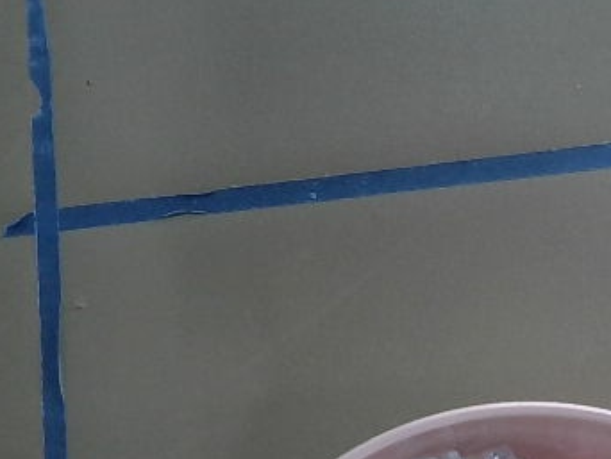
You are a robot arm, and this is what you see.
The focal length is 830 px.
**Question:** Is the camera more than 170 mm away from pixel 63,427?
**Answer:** Yes.

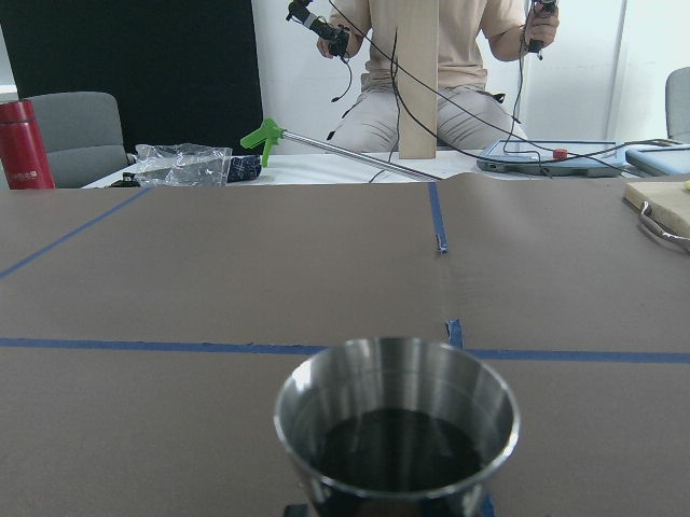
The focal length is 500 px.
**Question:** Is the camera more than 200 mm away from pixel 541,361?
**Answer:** Yes.

